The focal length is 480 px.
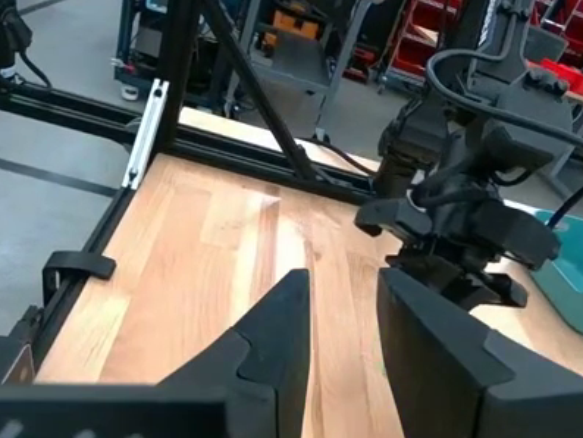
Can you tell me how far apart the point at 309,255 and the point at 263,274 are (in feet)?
0.251

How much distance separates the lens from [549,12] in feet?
13.269

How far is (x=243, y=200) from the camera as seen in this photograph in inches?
25.16

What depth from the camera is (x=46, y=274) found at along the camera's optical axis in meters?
0.444

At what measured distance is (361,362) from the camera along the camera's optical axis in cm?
46.6

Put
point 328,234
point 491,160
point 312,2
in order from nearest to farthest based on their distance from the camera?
point 491,160
point 328,234
point 312,2

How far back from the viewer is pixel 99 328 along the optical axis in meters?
0.409

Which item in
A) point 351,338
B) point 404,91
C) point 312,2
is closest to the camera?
point 351,338

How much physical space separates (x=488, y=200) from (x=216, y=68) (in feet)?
7.656

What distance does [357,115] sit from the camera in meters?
3.542

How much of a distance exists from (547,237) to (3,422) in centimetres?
39.1

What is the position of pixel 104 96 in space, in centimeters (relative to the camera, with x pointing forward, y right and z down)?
(259.1, -102.6, -67.6)

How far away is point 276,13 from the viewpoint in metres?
3.790

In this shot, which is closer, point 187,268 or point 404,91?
point 187,268

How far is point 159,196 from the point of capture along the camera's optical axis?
593mm

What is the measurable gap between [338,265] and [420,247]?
0.201 meters

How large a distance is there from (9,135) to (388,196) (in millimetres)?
1938

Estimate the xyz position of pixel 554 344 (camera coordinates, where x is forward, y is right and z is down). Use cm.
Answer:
(58.0, 32.3, 15.4)

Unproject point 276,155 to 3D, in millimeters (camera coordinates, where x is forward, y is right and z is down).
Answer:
(734, -23, -99)

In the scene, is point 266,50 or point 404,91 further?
point 404,91

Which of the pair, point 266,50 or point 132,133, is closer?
point 132,133

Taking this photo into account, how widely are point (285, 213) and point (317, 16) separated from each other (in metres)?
3.522

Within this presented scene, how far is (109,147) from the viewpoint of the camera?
7.188ft
